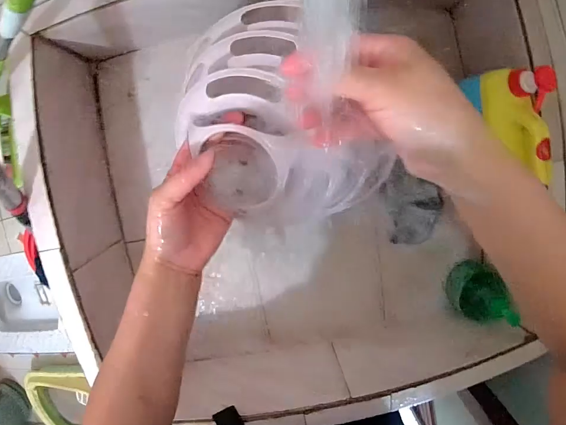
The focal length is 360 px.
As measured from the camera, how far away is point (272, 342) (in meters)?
0.58

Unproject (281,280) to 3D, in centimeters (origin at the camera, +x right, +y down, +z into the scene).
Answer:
(-0.2, 10.6, 56.5)

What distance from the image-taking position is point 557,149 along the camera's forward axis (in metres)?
0.38

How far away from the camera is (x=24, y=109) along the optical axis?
33.3 centimetres

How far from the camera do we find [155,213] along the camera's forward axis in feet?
0.92

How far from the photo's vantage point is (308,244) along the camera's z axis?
0.56 m

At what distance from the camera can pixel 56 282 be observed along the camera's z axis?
373mm

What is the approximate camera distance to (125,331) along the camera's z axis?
0.903ft

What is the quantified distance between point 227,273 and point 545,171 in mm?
466

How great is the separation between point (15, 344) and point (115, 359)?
1.27 m

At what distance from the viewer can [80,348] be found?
38.3 centimetres

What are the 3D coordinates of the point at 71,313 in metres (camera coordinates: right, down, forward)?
(-0.257, 0.125, 0.377)

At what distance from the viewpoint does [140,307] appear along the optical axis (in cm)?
28.0

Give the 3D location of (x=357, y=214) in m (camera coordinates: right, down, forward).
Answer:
(0.113, 0.003, 0.548)

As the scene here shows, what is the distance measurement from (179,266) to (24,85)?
29.4cm
